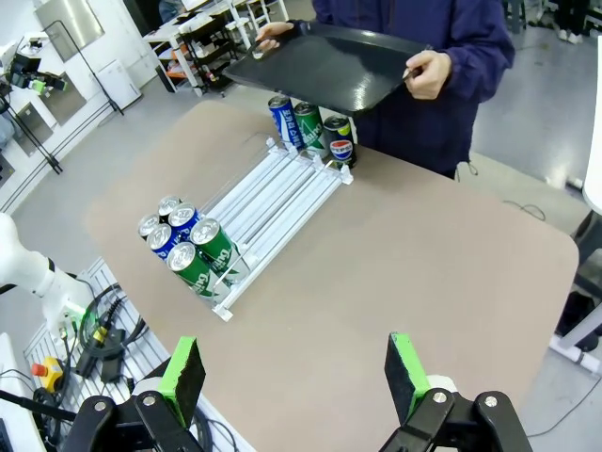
The distance from the camera to the rack at pixel [274, 198] comes out to 72.0 cm.
The photo places the point at [164, 171] at a depth of 91.8 cm.
The range from the camera to the point at [85, 124] is 365.3 cm.
Along the camera's viewing axis, the point at [500, 374] is 41.0 cm out.
The range offset of the point at [24, 189] beyond the point at [138, 185] is 241.0 cm.
The distance of the point at [164, 171] from the rack at pixel [274, 198] is about 40.5 cm.
Of the point at [275, 79] and the point at [523, 32], the more distant from the viewpoint is the point at [523, 32].
